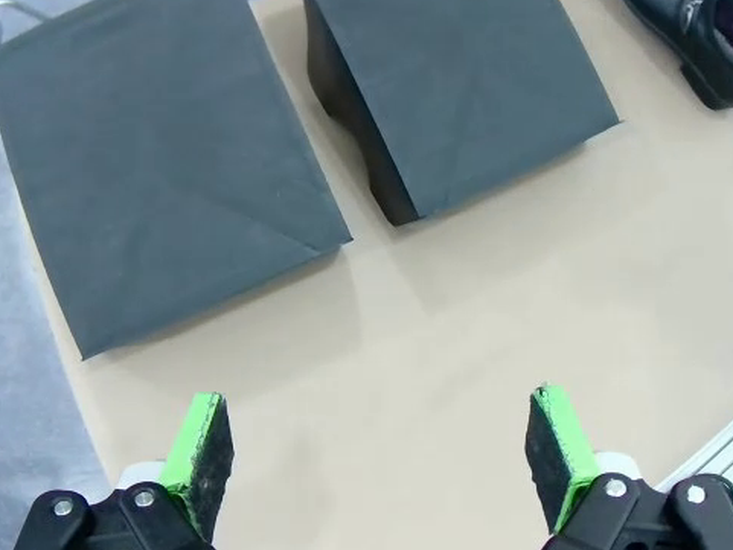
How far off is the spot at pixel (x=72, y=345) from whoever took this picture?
Approximately 40.9 centimetres
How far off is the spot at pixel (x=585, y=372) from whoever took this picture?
Approximately 45.0 centimetres
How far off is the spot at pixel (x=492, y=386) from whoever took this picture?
Approximately 43.9 centimetres
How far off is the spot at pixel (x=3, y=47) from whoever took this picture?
Approximately 32.9 centimetres
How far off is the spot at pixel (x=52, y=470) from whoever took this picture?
Approximately 114.8 centimetres
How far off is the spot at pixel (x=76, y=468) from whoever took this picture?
Approximately 115.7 centimetres
